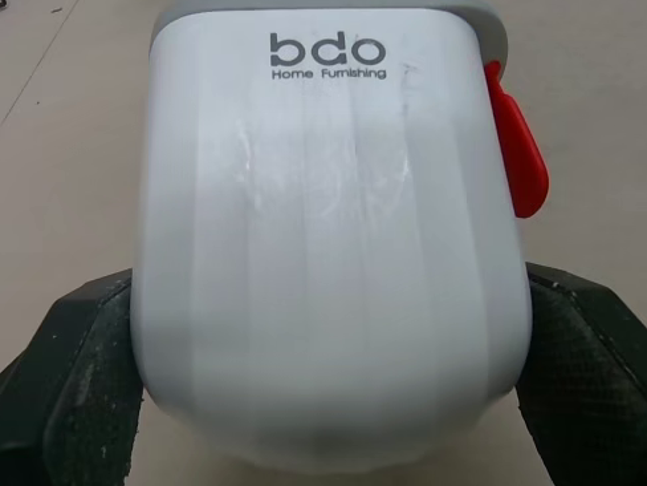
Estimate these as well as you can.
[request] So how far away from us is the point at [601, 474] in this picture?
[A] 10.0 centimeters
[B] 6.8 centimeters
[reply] B
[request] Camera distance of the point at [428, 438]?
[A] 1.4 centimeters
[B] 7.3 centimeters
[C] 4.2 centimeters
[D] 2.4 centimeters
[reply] B
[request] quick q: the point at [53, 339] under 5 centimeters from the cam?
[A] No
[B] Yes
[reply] A
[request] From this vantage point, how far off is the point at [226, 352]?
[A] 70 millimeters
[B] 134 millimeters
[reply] A
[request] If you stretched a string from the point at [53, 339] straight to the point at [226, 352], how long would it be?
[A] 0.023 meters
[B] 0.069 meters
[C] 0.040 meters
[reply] A
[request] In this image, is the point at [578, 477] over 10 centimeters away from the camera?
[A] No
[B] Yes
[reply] A
